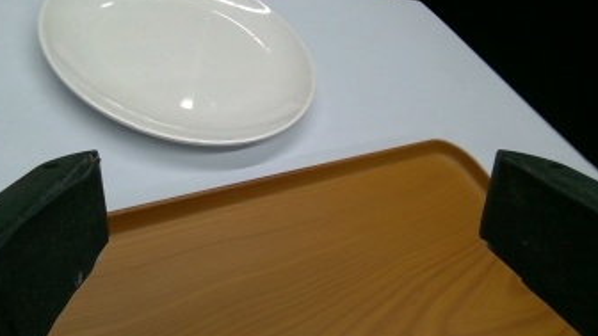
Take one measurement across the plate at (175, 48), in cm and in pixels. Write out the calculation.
Real size ≈ 19.4 cm
Opposite edges: (40, 13), (311, 94)
Size in pixels = √((311 - 40)² + (94 - 13)²) = 283 px
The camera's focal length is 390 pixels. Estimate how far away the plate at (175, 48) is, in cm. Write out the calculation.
Distance = focal length · real size / size in pixels = 390 · 19.4 / 283 = 26.7 cm
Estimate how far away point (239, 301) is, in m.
0.194
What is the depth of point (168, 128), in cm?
23.2
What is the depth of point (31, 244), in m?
0.064
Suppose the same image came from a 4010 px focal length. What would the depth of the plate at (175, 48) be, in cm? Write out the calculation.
Distance = focal length · real size / size in pixels = 4010 · 19.4 / 283 = 274.9 cm
